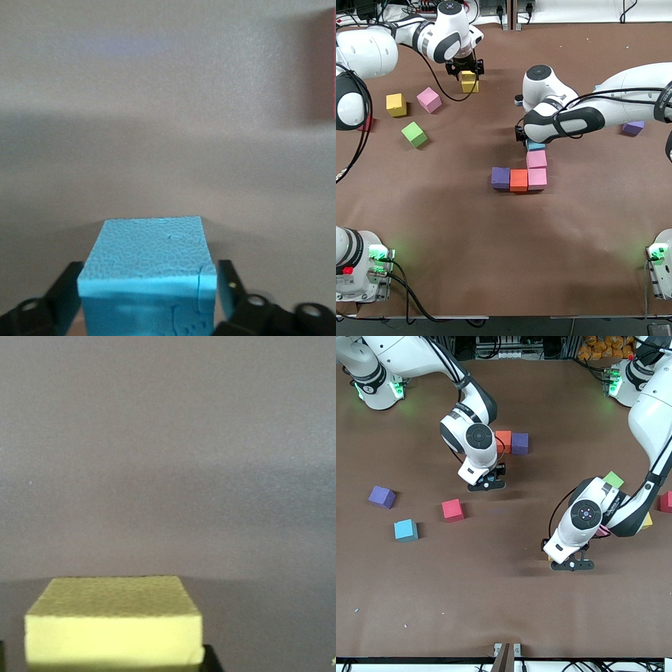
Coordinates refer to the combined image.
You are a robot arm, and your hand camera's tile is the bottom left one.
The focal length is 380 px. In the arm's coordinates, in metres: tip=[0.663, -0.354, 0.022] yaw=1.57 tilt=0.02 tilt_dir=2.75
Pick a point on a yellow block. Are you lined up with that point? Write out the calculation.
Yellow block: pixel (112, 619)
Where the gripper would land: (98, 668)
Gap right in the picture ≈ 0.007 m
Gap up in the picture ≈ 0.032 m
Picture right, in the arm's axes = (cos(yaw), sin(yaw)) = (cos(1.57), sin(1.57)) = (0.001, 1.000)
Picture up, in the arm's axes = (-sin(yaw), cos(yaw)) = (-1.000, 0.001)
Move = gap right · picture right + gap up · picture up = 0.007 · (0.001, 1.000) + 0.032 · (-1.000, 0.001) = (-0.032, 0.007) m
New position = tip + move = (0.663, -0.354) + (-0.032, 0.007) = (0.631, -0.347) m
Length of the move = √((-0.032)² + 0.007²) = 0.033 m
Lined up (within 0.02 m)? 0.033 ≥ 0.02, so no
